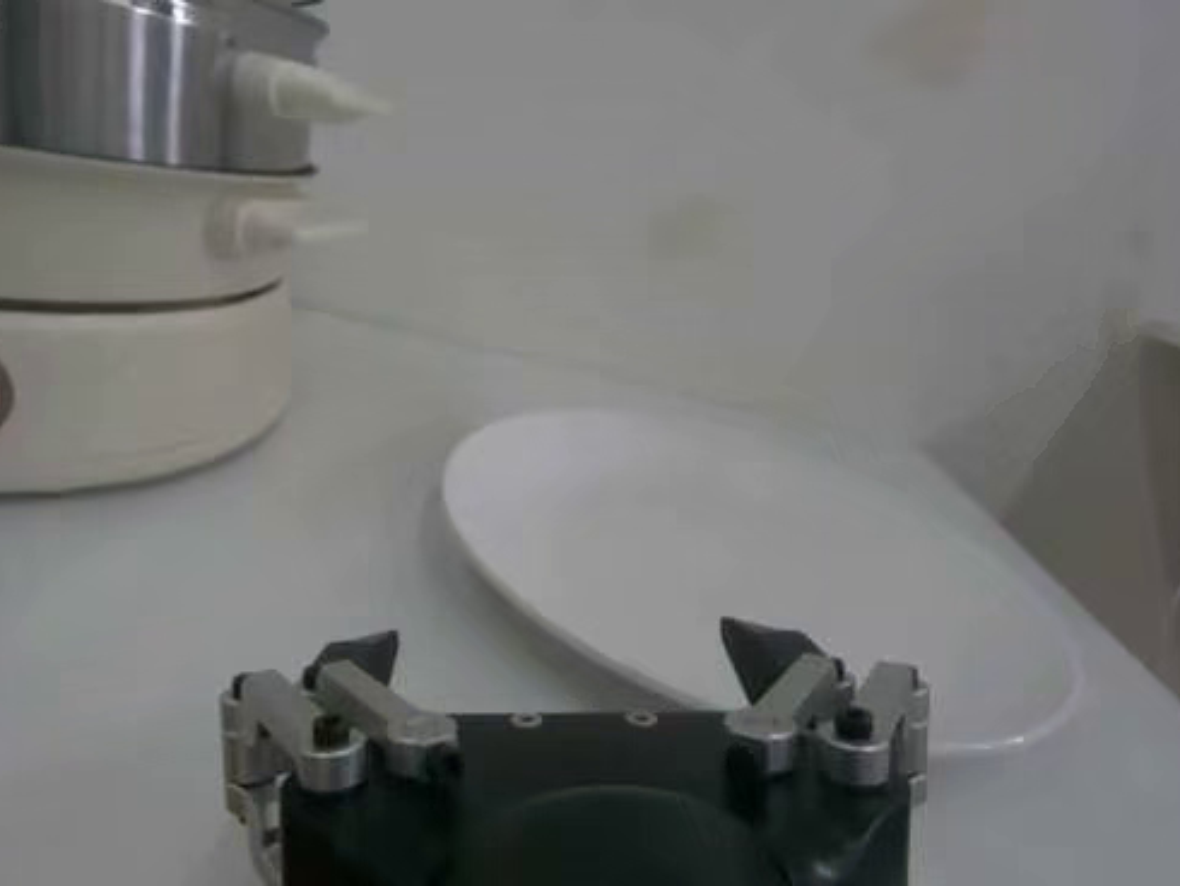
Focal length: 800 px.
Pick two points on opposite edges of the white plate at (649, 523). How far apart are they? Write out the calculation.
Physical span ≈ 28.9 cm
Edges: (449, 512), (1066, 637)
Span in pixels = sqrt((1066 - 449)^2 + (637 - 512)^2) = 630 px
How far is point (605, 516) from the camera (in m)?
0.44
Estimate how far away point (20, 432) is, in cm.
32.4
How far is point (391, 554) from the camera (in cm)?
37.0
